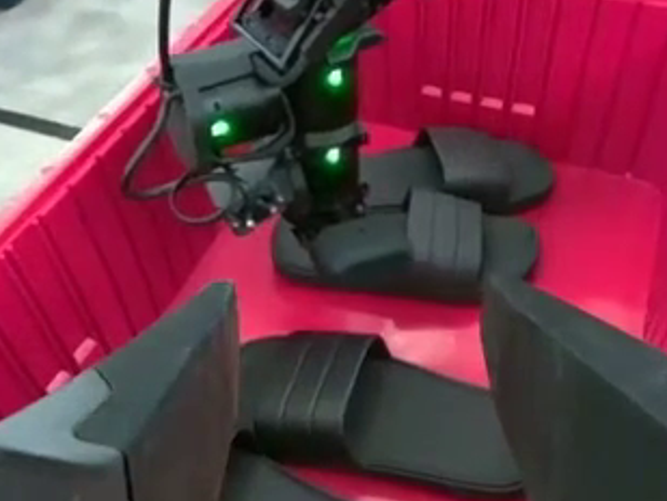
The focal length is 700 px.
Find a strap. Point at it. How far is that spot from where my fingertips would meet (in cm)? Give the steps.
Where the fingertips would meet: pixel (367, 312), depth ≈ 11.0 cm
Strap: pixel (301, 400), depth ≈ 49.7 cm
Forward = object depth - fingertip depth = 49.7 - 11.0 = 38.7 cm
Right of the fingertips ≈ -1.1 cm
Down from the fingertips ≈ 13.0 cm
Distance = √(forward² + right² + down²) = √(38.7² + (-1.1)² + 13.0²) = 40.8 cm
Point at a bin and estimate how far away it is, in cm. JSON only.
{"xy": [603, 68], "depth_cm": 60.3}
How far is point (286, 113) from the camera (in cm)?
47.5
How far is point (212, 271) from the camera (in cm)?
63.7
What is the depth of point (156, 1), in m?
3.188
